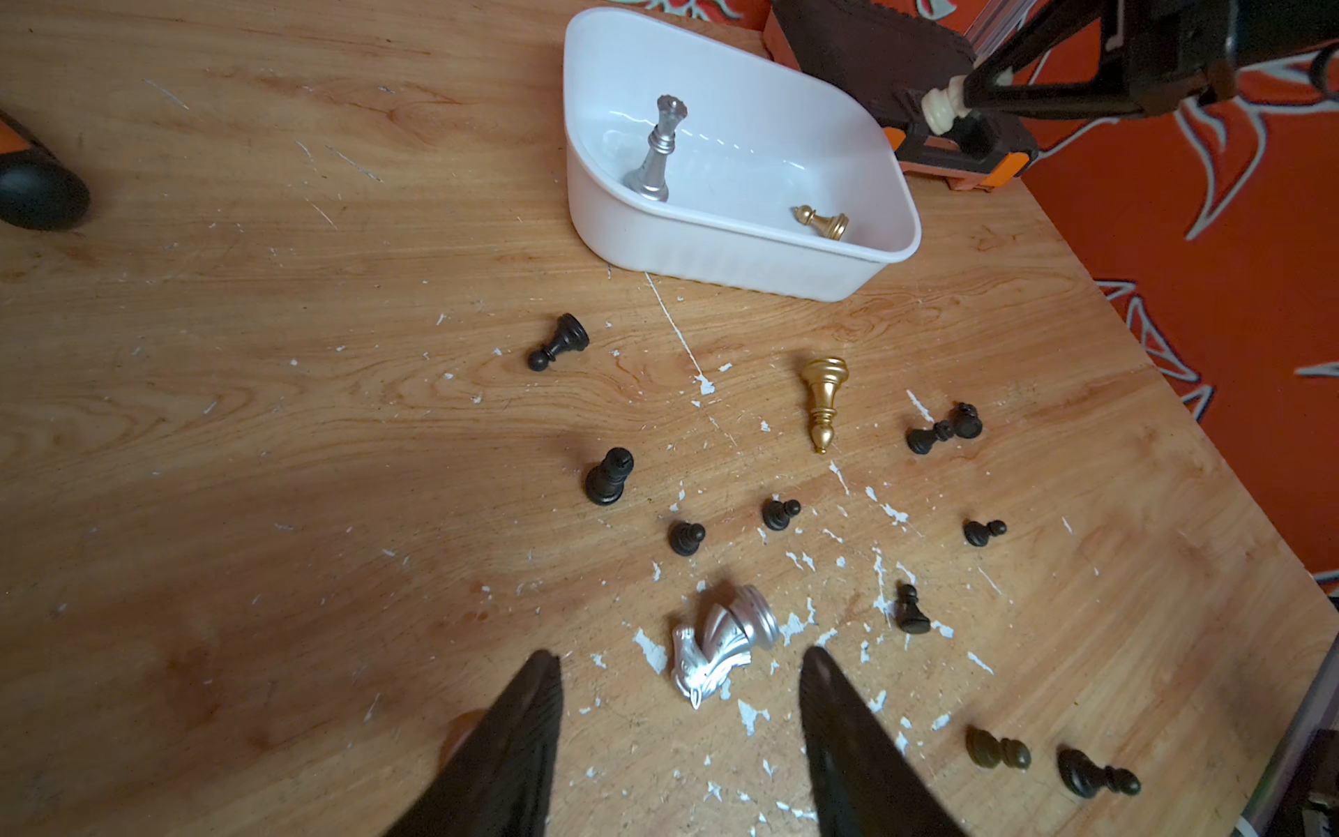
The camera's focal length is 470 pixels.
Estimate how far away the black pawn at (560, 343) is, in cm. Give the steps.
Actual span ≈ 3.3 cm
Edges: (535, 370), (580, 324)
Span in pixels = √((580 - 535)² + (370 - 324)²) = 64 px
Depth = focal length · actual span / span in pixels = 470 · 3.3 / 64 = 24.2 cm
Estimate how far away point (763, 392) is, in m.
0.301
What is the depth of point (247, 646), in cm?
16.9
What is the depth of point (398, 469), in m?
0.209
